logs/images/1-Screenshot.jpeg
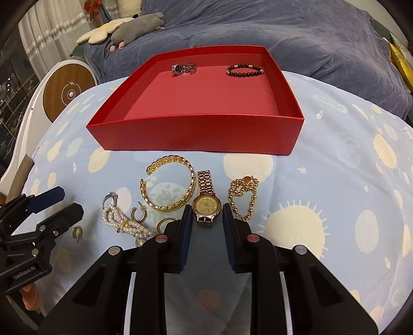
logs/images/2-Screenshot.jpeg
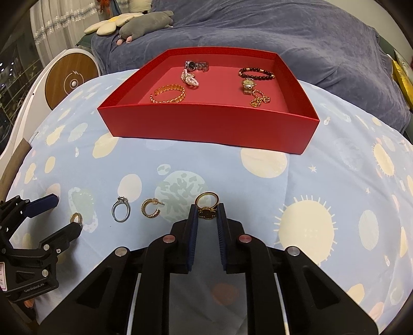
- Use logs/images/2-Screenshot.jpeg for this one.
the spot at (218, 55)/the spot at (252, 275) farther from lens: The spot at (218, 55).
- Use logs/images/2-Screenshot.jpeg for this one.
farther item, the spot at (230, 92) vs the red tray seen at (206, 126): The spot at (230, 92).
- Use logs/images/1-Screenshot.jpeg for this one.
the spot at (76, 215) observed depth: 10.4cm.
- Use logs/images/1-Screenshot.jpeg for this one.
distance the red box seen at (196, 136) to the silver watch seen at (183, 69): 23.0cm.
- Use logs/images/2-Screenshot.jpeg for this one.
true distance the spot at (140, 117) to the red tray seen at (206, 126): 7.1cm.
